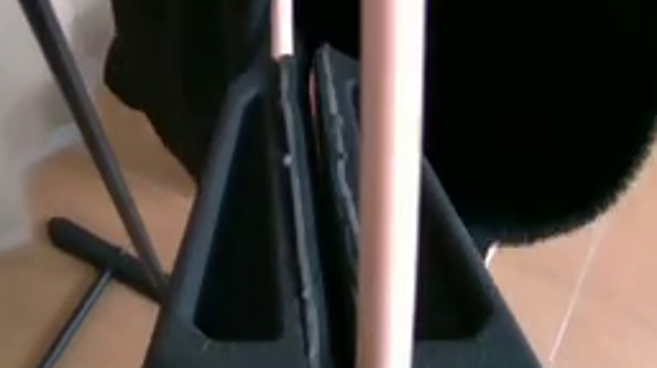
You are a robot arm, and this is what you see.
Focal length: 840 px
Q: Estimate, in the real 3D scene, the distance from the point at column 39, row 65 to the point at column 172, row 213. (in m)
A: Estimated: 0.31 metres.
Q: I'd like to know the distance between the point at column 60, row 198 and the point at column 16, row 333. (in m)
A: Somewhere around 0.22 metres.
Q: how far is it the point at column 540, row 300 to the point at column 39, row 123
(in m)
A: Just about 0.80 metres.
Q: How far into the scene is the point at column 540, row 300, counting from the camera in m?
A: 1.25 metres, roughly.
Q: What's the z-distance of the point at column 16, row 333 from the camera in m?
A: The point at column 16, row 333 sits about 1.21 metres away.
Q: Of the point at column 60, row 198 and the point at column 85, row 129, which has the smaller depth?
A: The point at column 85, row 129 is closer to the camera.
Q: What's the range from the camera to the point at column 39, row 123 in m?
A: It's about 1.28 metres away.
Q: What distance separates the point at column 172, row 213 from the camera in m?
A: The camera is 1.29 metres from the point at column 172, row 213.
